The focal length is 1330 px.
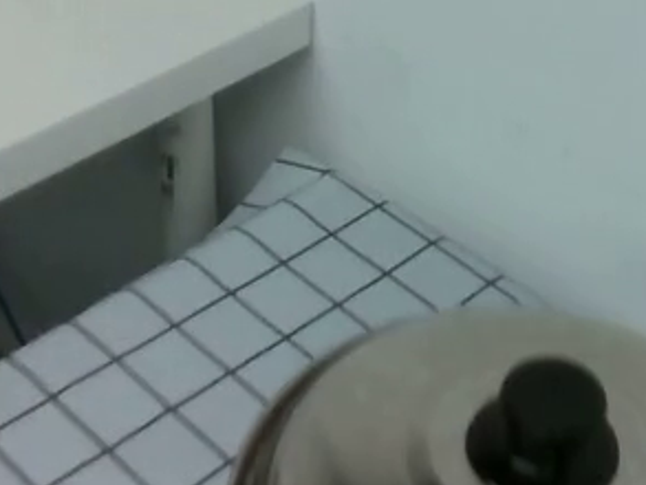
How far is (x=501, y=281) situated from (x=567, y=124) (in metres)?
0.107

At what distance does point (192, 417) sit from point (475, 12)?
265 millimetres

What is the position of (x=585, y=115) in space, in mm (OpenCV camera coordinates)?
(141, -68, 707)

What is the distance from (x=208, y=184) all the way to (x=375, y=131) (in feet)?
0.461

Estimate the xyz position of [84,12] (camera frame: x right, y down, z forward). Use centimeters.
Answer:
(-14.3, -13.9, 81.5)

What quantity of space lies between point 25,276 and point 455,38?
2.229 feet

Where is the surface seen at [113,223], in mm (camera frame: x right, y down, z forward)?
(-160, -15, 1044)

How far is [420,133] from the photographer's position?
815 mm

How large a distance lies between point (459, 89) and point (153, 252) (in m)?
0.328

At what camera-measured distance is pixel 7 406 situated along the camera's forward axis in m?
0.699

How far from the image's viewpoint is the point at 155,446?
2.242ft

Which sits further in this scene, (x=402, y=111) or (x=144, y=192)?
(x=144, y=192)

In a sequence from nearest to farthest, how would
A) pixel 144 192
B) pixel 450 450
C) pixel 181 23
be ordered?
pixel 450 450
pixel 181 23
pixel 144 192

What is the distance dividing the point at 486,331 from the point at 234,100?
459 millimetres

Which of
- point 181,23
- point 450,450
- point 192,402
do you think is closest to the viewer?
point 450,450

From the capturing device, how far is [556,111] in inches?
28.42

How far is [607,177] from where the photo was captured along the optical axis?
28.21 inches

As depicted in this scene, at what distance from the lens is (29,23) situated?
2.642 feet

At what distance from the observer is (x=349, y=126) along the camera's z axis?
86.5cm

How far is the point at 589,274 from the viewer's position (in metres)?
0.764

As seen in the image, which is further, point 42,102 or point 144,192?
point 144,192

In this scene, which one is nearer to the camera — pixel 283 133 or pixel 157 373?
pixel 157 373

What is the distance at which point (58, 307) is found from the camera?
1.256 metres
